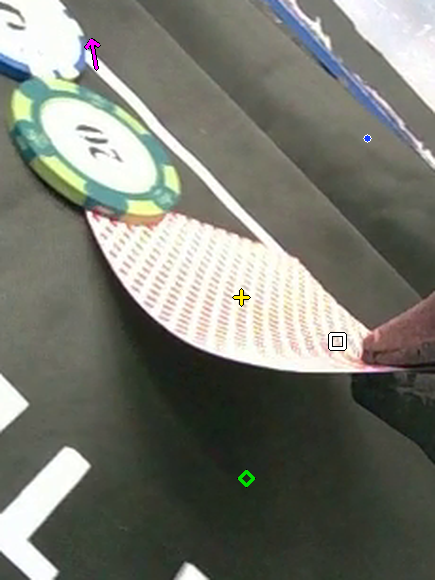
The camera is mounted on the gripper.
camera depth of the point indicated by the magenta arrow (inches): 8.4
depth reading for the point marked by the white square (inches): 6.9
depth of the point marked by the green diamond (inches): 5.9
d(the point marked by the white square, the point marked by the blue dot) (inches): 5.5
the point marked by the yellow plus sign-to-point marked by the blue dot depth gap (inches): 4.7
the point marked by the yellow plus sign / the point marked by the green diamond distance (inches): 1.7
